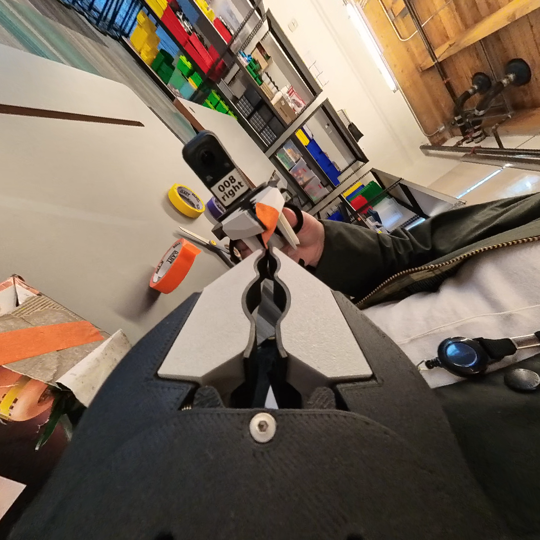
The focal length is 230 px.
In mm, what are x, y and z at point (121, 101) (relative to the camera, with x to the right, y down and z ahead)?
(-462, -525, 705)

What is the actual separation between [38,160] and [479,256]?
0.684 meters

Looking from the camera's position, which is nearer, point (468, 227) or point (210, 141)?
point (210, 141)

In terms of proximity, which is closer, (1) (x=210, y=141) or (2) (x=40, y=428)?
(2) (x=40, y=428)

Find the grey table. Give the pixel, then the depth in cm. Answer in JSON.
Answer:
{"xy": [73, 175], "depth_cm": 40.2}

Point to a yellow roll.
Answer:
(187, 200)

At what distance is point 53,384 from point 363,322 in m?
0.239

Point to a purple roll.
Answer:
[215,208]

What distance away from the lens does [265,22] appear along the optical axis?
3.454m

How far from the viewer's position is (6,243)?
272 mm

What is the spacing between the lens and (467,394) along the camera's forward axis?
0.722ft

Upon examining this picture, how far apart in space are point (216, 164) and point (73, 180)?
314mm

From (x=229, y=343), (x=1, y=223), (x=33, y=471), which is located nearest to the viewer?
(x=229, y=343)

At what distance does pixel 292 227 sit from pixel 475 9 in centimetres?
447.4

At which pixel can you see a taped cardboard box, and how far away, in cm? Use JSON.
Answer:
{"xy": [44, 342], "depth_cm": 19.3}

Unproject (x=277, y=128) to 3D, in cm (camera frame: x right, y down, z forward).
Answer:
(12.8, -234.1, 373.8)

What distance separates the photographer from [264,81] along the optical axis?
3.467 meters

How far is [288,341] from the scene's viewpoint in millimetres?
75

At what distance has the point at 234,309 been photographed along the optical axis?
0.087 meters

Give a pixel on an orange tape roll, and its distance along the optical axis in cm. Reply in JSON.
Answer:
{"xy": [172, 265], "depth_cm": 35.5}

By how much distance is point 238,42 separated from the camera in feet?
11.090

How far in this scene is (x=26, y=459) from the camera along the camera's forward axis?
0.149 metres
